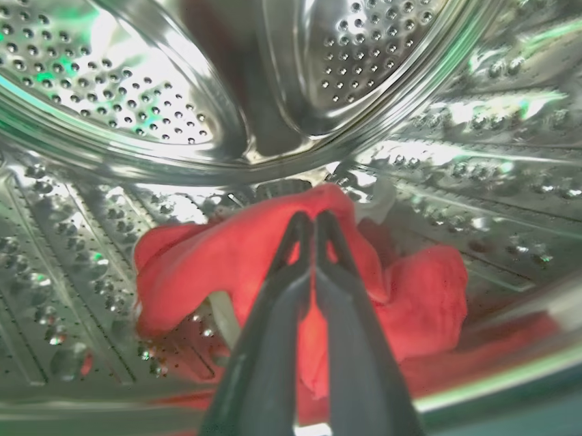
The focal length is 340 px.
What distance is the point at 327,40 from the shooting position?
320 millimetres

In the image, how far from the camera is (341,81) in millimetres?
346

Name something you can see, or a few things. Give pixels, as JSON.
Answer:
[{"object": "drum", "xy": [55, 67]}]

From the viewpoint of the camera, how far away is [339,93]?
35.5cm

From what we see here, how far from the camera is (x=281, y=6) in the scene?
0.948 ft

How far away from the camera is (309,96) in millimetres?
354

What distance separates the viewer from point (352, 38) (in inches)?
12.46

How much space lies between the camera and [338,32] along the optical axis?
315mm
